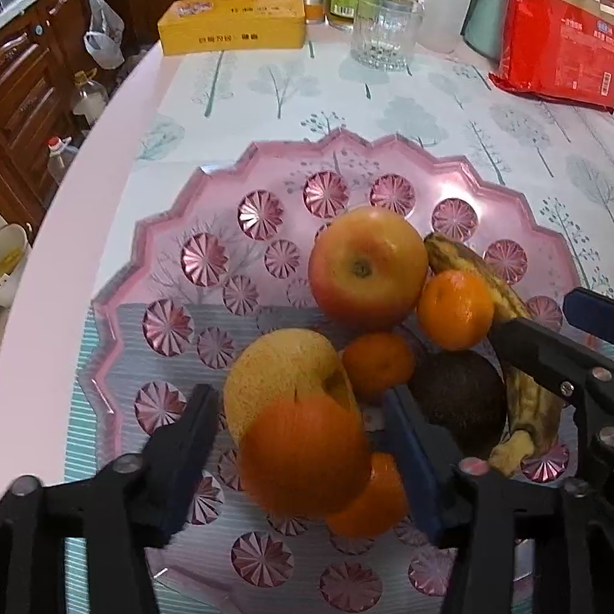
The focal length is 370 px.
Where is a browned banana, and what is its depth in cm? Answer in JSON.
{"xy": [534, 407], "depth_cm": 13.7}
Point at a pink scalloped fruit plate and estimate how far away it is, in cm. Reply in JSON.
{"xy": [213, 276], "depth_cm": 20.2}
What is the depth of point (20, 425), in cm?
18.9
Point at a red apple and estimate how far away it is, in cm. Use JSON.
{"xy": [366, 263], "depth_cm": 18.0}
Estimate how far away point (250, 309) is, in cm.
21.4
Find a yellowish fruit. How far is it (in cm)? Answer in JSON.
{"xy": [290, 363], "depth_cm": 15.2}
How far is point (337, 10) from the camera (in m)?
0.395
